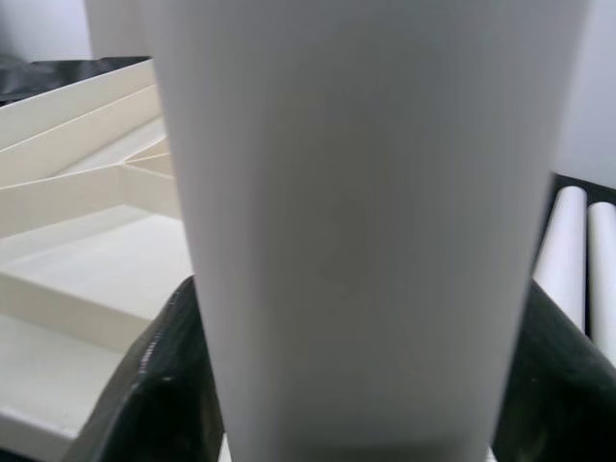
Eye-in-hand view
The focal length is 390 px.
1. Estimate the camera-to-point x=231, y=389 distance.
The camera is 2.4 inches from point x=231, y=389.
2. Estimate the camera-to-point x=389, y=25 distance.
The camera is 1.6 inches from point x=389, y=25.
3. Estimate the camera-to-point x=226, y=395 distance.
The camera is 2.5 inches from point x=226, y=395.
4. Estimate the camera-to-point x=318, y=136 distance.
The camera is 1.7 inches from point x=318, y=136.
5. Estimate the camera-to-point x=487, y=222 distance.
The camera is 1.9 inches from point x=487, y=222.
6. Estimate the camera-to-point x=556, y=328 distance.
The camera is 2.5 inches from point x=556, y=328.
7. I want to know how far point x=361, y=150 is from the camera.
About 1.7 inches from the camera.
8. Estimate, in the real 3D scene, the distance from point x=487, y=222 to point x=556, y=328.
I get 1.2 inches.
